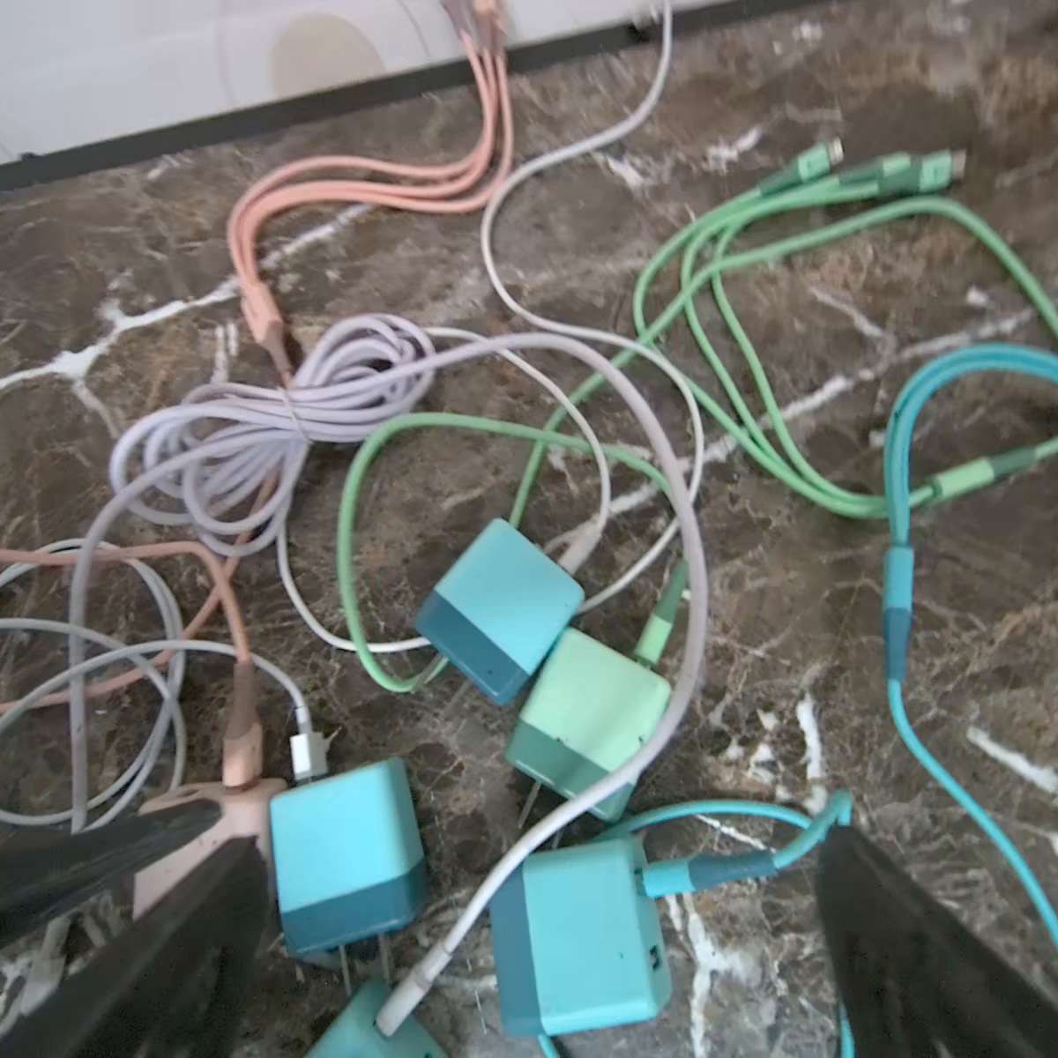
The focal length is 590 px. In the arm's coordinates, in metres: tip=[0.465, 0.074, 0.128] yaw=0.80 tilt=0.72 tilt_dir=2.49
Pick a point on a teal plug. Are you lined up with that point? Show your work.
Teal plug: at (577, 935)
Going straight down, the gripper lands at: (567, 773)
Offset right in the image ≈ 0.003 m
Offset up in the image ≈ -0.039 m
Image right, in the arm's axes = (cos(yaw), sin(yaw)) = (cos(0.80), sin(0.80)) = (0.697, 0.717)
Image up, in the arm's axes = (-sin(yaw), cos(yaw)) = (-0.717, 0.697)
Move = offset right × image right + offset up × image up = 0.003 × (0.697, 0.717) + (-0.039) × (-0.717, 0.697) = (0.030, -0.025) m
New position = tip + move = (0.465, 0.074) + (0.030, -0.025) = (0.495, 0.049) m
Distance to move = √(0.030² + (-0.025)²) = 0.039 m
Lined up (within 0.02 m)? 0.039 ≥ 0.02, so no
